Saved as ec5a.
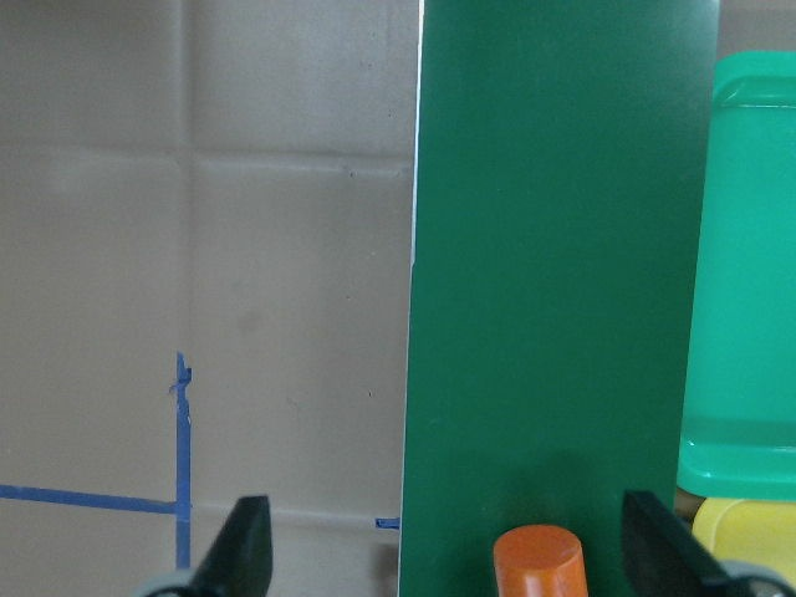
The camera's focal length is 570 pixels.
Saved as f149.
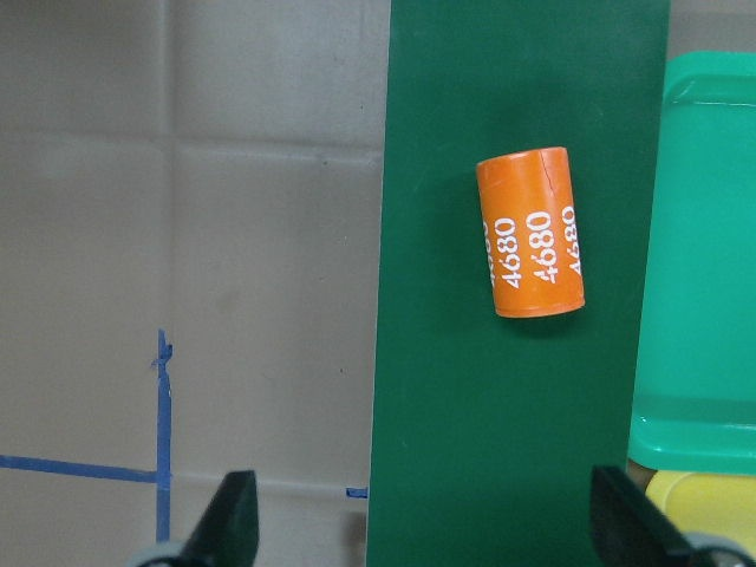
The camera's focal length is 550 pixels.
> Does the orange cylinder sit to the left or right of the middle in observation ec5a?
right
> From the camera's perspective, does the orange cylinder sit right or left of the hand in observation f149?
right
